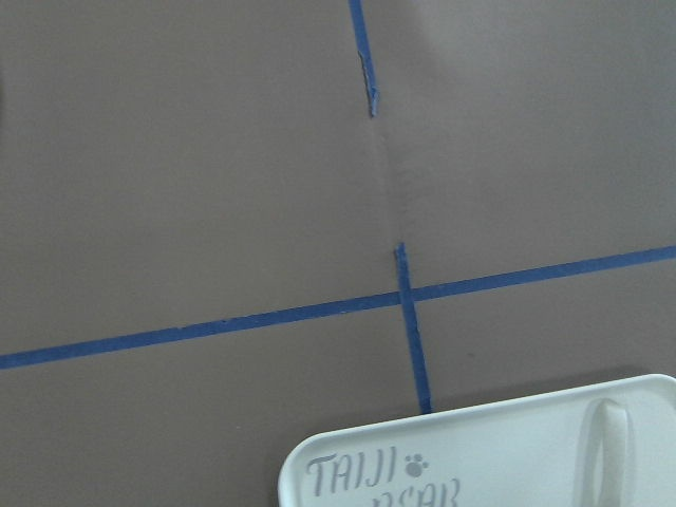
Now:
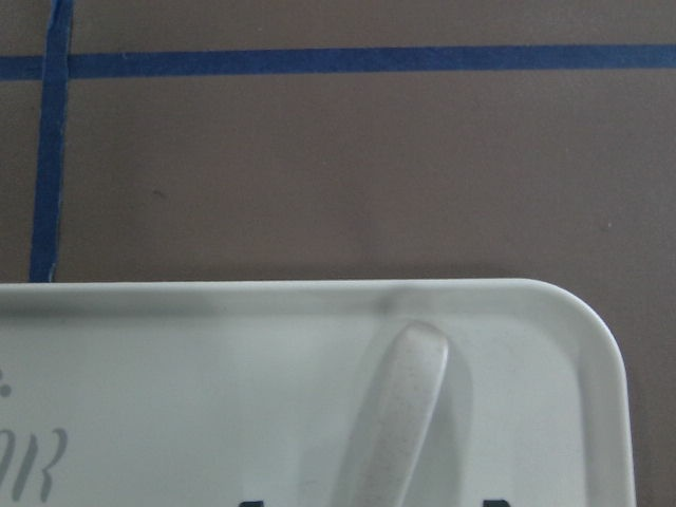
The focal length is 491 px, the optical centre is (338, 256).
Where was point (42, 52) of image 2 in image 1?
[398, 289]
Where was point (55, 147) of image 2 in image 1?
[416, 338]
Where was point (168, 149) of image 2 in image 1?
[471, 332]
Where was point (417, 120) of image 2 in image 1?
[585, 301]
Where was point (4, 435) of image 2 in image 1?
[429, 486]
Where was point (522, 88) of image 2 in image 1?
[629, 277]
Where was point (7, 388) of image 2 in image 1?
[426, 463]
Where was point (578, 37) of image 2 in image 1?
[650, 248]
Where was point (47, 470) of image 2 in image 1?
[453, 499]
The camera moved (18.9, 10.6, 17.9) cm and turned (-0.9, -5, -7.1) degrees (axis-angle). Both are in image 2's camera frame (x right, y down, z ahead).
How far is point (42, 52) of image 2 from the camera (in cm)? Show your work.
In image 1: (398, 289)
Lens distortion: small
With the camera's turn undone = (398, 289) rotated by (0.9, 5, 7.1) degrees = (438, 292)
Parallax in x = 438 - 42 = 396 px
Pixels from centre = 438 - 338 = 100 px
Depth = (focal length * move right - pixels from centre * move ahead) / parallax = (491 * 18.9 - 100 * 17.9) / 396 = (9279.9 - 1790) / 396 = 7489.9 / 396 = 18.9 cm
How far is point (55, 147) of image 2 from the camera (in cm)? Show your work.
In image 1: (416, 338)
Lens distortion: small
With the camera's turn undone = (416, 338) rotated by (0.9, 5, 7.1) degrees = (450, 343)
Parallax in x = 450 - 55 = 395 px
Pixels from centre = 450 - 338 = 112 px
Depth = (focal length * move right - pixels from centre * move ahead) / parallax = (491 * 18.9 - 112 * 17.9) / 395 = (9279.9 - 2004.8) / 395 = 7275.1 / 395 = 18.4 cm
